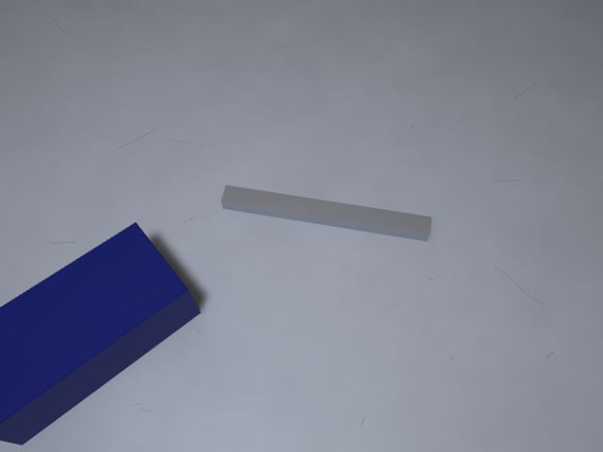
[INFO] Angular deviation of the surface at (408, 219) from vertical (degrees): 90
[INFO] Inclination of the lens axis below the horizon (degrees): 59
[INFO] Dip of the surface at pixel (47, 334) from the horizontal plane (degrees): 0
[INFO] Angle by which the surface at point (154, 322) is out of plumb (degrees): 0
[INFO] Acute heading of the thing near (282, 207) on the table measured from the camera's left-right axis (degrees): 11
